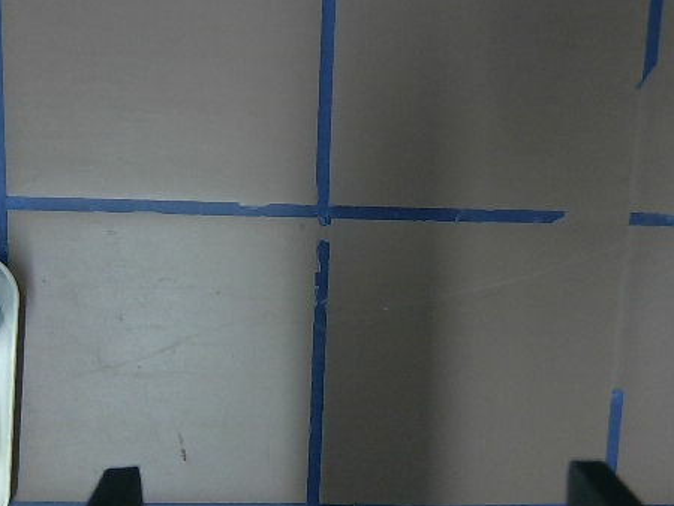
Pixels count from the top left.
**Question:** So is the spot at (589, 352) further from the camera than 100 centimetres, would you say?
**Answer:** No.

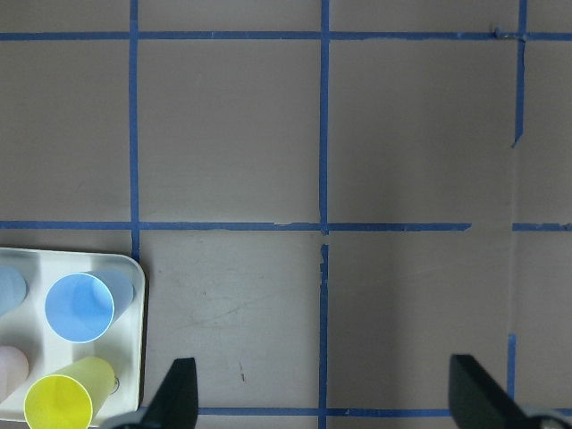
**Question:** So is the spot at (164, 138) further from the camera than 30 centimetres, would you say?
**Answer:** Yes.

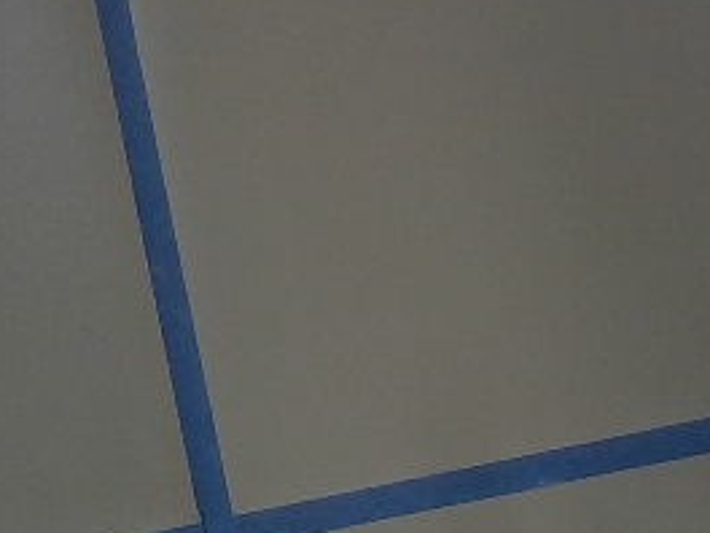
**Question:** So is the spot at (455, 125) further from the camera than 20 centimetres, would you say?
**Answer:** Yes.

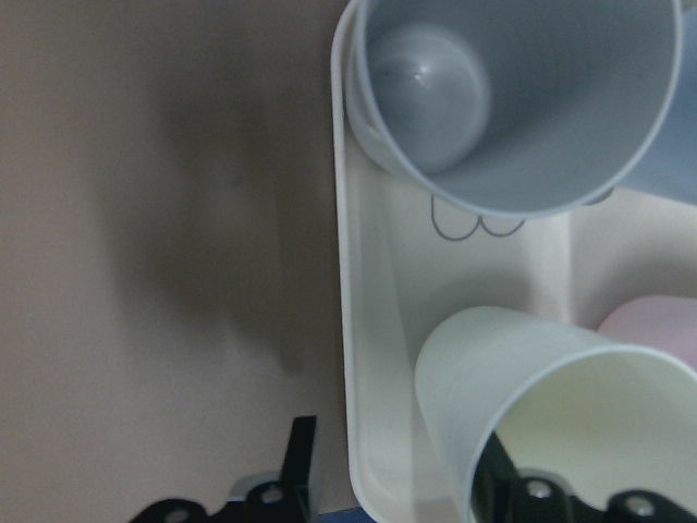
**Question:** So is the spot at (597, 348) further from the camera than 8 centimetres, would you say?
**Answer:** Yes.

